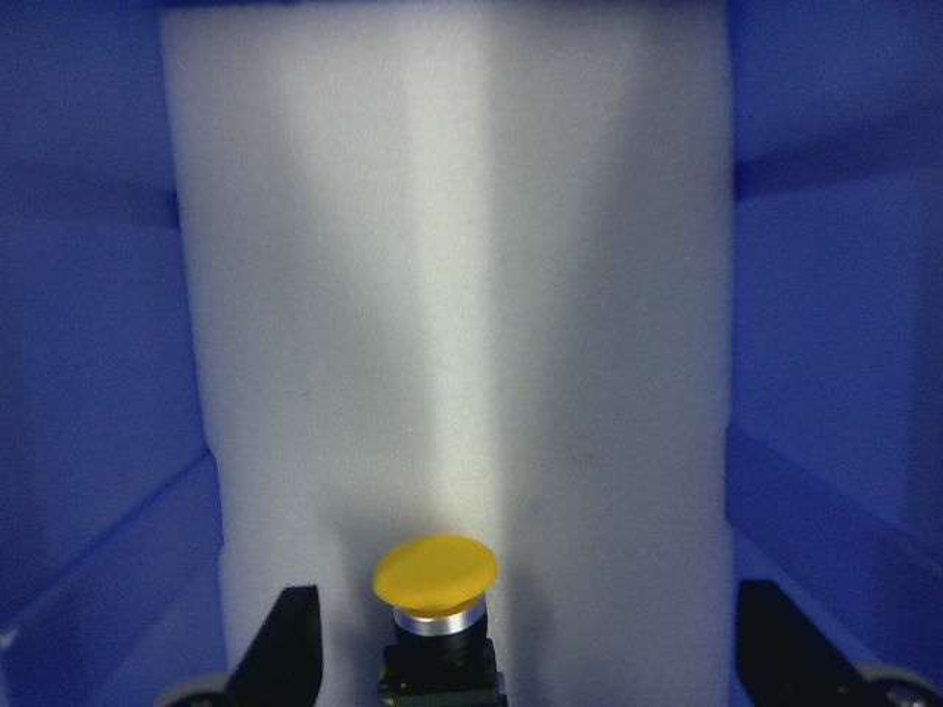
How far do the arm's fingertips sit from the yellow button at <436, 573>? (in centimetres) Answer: 5.8 cm
